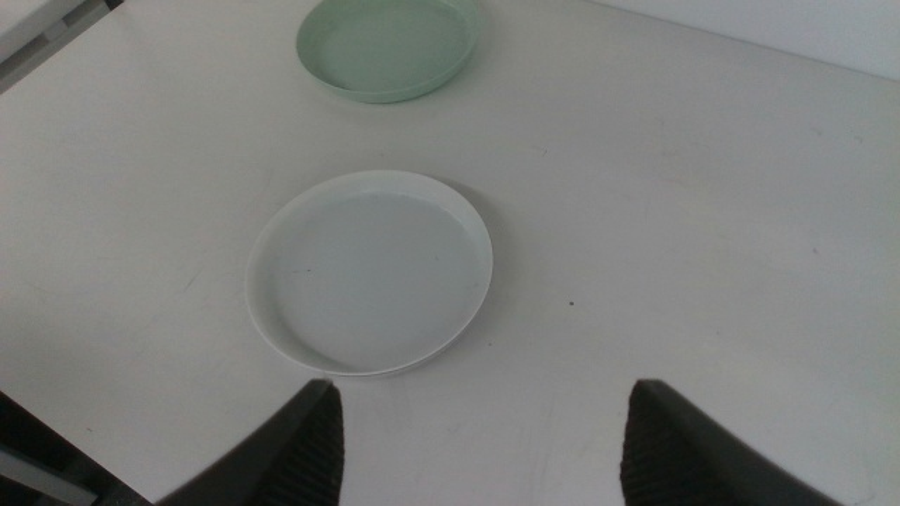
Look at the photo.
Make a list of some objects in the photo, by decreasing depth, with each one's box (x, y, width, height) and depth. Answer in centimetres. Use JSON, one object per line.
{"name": "green plate", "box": [297, 0, 184, 103], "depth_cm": 64.5}
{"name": "white plate", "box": [246, 170, 246, 205], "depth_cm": 49.1}

